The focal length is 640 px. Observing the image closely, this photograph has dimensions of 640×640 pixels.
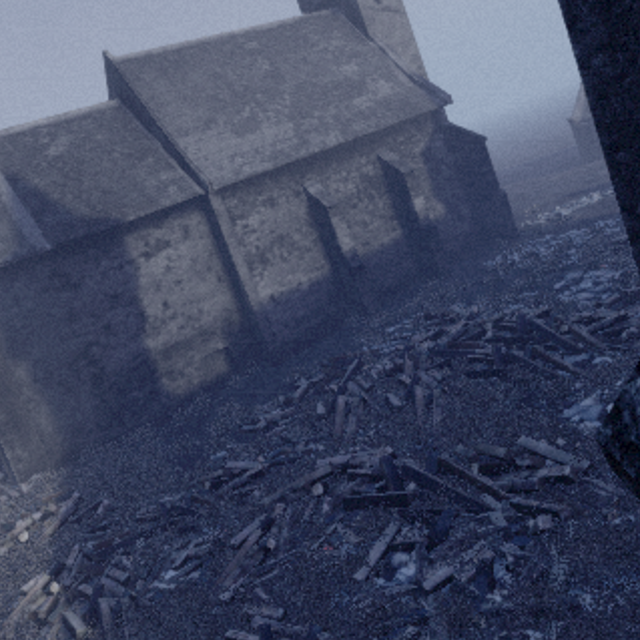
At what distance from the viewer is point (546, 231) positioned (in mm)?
29906

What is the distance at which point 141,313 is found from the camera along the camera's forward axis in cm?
2167

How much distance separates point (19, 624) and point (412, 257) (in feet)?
69.3

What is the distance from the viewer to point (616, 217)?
27.7m

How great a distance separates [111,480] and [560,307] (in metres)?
13.2

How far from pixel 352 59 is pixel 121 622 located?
2593 cm

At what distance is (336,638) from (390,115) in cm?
2321

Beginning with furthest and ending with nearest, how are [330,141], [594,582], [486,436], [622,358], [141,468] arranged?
[330,141] > [141,468] > [622,358] > [486,436] > [594,582]

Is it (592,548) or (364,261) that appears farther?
(364,261)

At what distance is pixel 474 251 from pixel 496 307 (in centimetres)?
1034

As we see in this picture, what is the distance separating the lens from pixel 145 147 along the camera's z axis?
77.0ft

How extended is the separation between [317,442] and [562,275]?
11214 mm

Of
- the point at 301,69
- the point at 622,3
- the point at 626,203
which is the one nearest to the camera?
the point at 622,3

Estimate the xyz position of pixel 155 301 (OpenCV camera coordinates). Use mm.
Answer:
(-5873, -685, 22000)

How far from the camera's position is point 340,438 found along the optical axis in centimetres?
1526

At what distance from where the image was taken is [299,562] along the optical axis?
446 inches

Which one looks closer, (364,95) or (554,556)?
(554,556)

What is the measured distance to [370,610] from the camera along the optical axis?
30.2ft

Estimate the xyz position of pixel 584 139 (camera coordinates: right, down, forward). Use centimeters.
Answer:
(1756, -1240, 4553)

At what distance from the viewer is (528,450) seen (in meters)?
11.8

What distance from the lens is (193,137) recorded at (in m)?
23.8

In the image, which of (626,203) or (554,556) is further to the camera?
(554,556)

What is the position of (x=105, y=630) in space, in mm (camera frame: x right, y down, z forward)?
(-3584, 5089, 10463)
